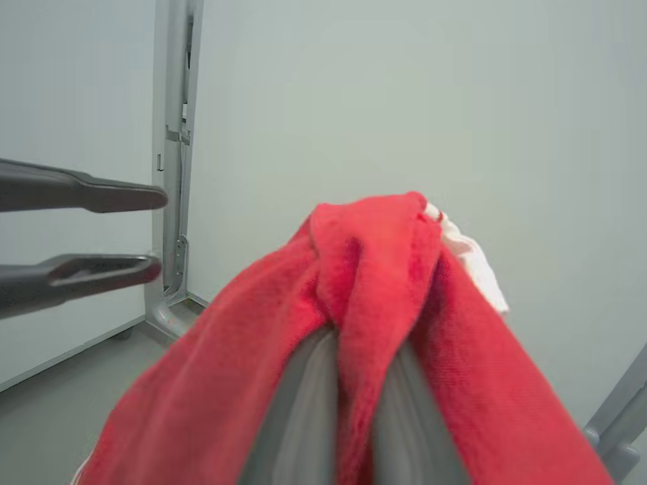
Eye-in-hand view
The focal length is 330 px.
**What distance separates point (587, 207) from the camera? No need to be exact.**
48 centimeters.

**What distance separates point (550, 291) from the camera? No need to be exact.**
53 centimeters.

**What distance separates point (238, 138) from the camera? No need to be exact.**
76 centimeters.

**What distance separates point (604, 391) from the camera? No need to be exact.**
52 centimeters.

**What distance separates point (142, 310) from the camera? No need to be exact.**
83 centimeters.

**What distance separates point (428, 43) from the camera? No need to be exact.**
53 centimeters.

